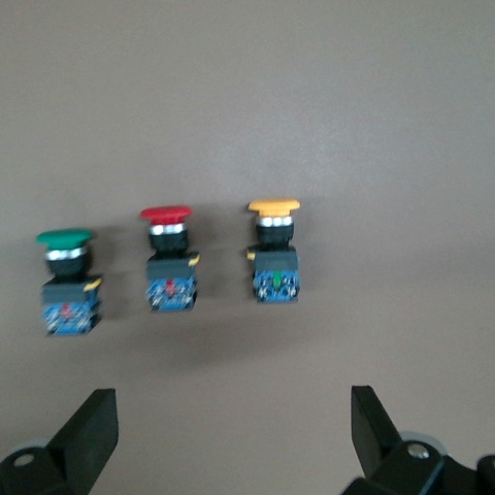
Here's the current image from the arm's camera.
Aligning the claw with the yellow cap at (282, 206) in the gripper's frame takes 2.9 cm right and 7.5 cm up.
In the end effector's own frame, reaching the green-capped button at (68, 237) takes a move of 13.0 cm left, 5.3 cm up and 14.0 cm forward.
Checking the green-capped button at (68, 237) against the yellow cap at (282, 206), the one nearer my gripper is the yellow cap.
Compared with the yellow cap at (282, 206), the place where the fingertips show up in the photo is lower.
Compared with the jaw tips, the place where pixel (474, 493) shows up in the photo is lower.
